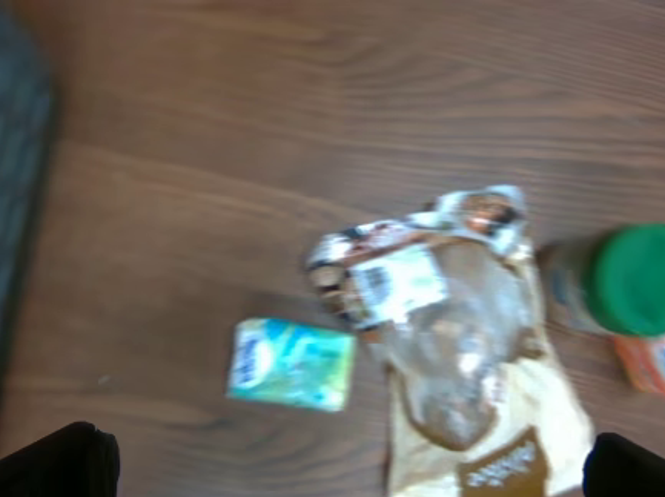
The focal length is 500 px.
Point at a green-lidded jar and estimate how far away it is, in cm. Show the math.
Location: (625, 278)
Opposite edges: (627, 227), (627, 335)
Apparent span = 335 - 227 = 108 px
Physical span: about 6.1 cm
Distance = focal length * physical span / apparent span = 500 * 6.1 / 108 = 28.2 cm
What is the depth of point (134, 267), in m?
0.347
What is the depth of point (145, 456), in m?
0.343
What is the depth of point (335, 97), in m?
0.361
